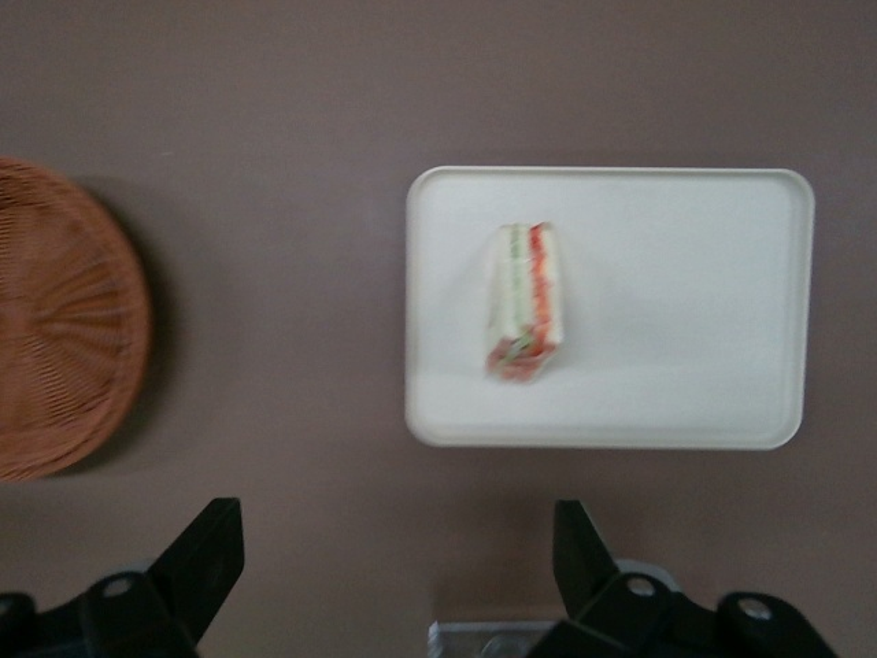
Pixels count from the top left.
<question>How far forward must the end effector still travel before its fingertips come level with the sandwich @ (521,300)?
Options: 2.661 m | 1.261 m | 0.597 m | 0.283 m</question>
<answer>0.283 m</answer>
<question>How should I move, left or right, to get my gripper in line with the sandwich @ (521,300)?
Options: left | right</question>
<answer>right</answer>
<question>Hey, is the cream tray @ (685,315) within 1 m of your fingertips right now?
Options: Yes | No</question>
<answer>Yes</answer>
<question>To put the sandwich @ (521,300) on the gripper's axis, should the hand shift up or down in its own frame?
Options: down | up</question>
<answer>up</answer>
